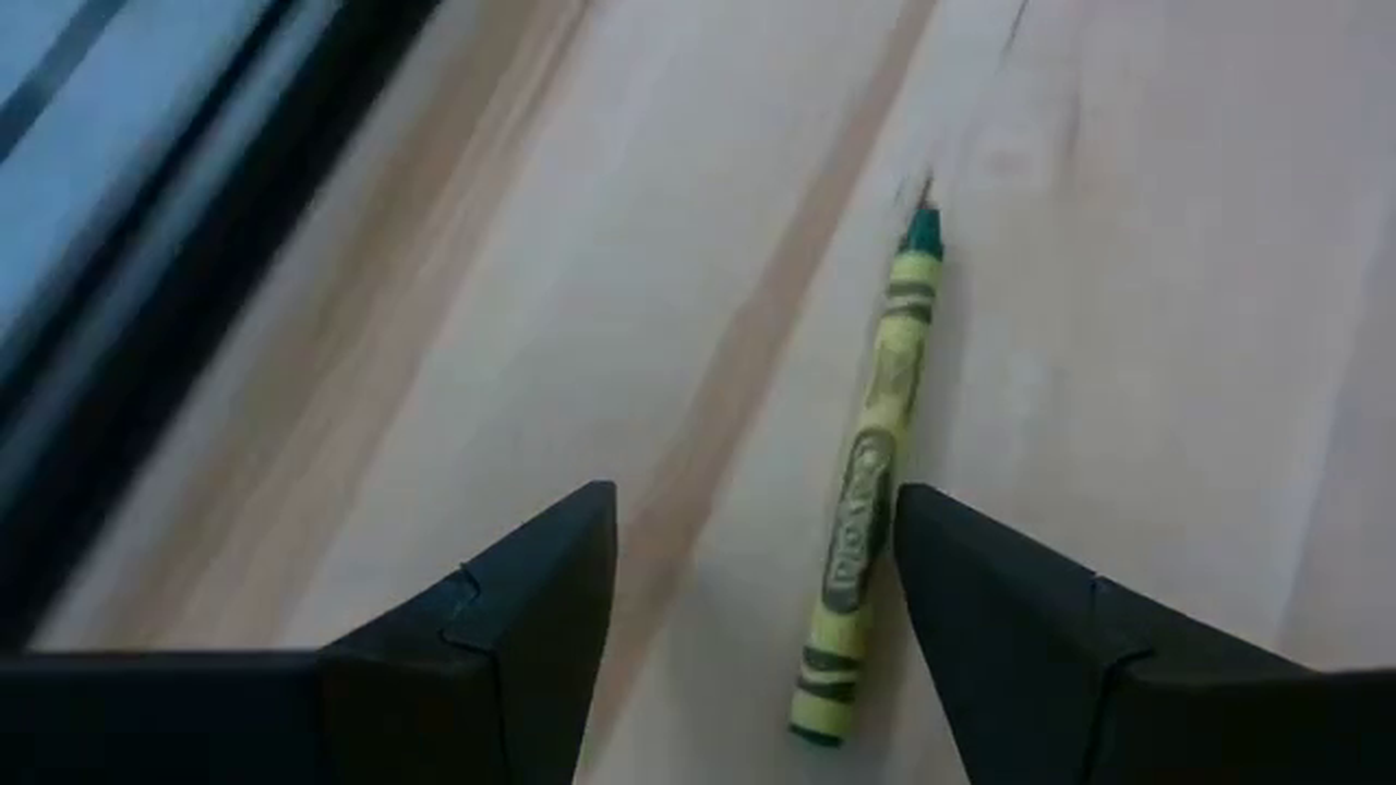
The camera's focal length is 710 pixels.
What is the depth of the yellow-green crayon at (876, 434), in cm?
11.9
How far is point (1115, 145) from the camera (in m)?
0.127
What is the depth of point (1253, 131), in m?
0.126
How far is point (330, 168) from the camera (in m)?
0.136
